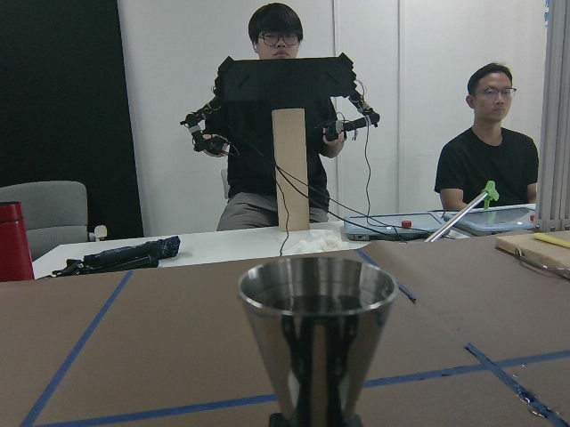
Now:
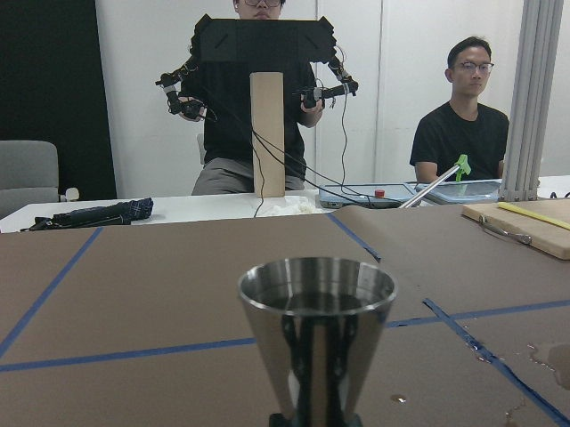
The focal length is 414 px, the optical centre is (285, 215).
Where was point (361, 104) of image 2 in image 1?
[381, 133]
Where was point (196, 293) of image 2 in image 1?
[228, 340]
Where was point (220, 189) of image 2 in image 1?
[244, 223]
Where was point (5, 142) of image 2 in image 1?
[38, 184]
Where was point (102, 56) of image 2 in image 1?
[129, 98]
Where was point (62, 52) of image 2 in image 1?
[92, 96]
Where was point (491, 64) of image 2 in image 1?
[513, 89]
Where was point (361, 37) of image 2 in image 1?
[378, 68]
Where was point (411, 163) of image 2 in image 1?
[436, 190]
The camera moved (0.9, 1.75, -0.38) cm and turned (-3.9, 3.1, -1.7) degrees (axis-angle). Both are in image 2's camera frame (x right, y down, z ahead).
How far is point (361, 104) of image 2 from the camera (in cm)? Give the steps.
Same point in image 1: (381, 133)
Lens distortion: small
Corrected for the turn = (381, 133) rotated by (3.9, -3.1, 1.7) degrees = (362, 107)
Parallax in y = 107 - 104 = 3 px, too small to triangulate
Depth by eye ≈ 267.7 cm
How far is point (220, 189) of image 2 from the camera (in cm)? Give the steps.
Same point in image 1: (244, 223)
Lens distortion: small
Corrected for the turn = (244, 223) rotated by (3.9, -3.1, 1.7) degrees = (221, 193)
Parallax in y = 193 - 189 = 4 px, too small to triangulate
Depth by eye ≈ 147.3 cm
